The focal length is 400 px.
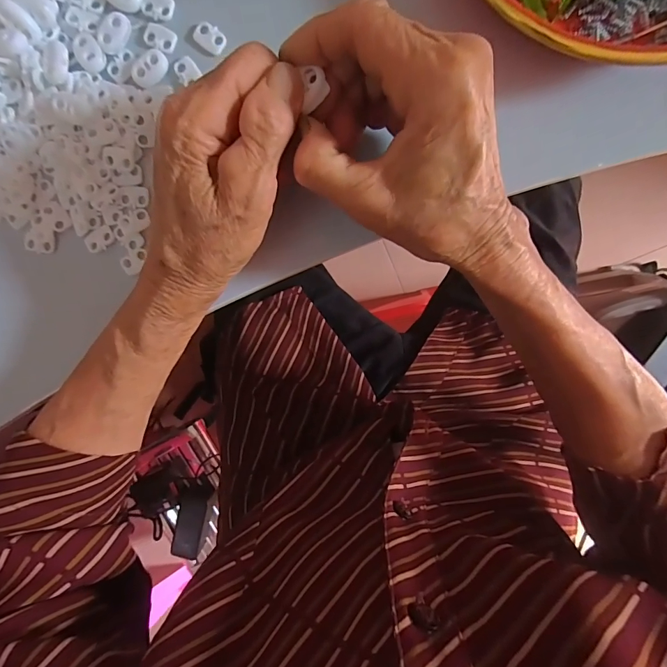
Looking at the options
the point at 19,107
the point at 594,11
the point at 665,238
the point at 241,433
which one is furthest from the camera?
the point at 665,238

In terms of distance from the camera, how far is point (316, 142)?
6.57 inches

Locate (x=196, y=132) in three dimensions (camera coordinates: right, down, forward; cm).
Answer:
(-5.6, -8.2, 16.2)

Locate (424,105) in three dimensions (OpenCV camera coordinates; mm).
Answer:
(34, -84, 146)

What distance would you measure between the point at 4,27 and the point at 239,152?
0.173 meters

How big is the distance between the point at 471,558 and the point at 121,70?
33.9cm

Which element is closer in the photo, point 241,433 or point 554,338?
point 554,338

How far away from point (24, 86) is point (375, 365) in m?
0.320

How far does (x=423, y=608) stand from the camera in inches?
7.22

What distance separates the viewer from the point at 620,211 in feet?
3.010

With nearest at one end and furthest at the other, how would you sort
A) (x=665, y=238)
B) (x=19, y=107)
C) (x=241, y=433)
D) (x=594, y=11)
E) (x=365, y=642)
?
(x=365, y=642) < (x=594, y=11) < (x=19, y=107) < (x=241, y=433) < (x=665, y=238)

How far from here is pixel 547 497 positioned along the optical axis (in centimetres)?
34.3

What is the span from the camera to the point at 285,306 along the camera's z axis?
0.422 m

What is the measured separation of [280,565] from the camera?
0.229 meters

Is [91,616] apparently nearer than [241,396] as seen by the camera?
Yes

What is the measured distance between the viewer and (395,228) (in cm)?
17.6

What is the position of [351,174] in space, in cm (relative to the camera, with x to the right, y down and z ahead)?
(0.8, -6.8, 16.8)

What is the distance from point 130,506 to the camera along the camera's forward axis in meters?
0.787

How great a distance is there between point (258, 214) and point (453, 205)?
0.277ft

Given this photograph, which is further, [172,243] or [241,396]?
[241,396]

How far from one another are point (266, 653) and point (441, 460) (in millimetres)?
172

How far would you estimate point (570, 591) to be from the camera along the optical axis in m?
0.182

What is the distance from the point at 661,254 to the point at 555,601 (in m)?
1.024
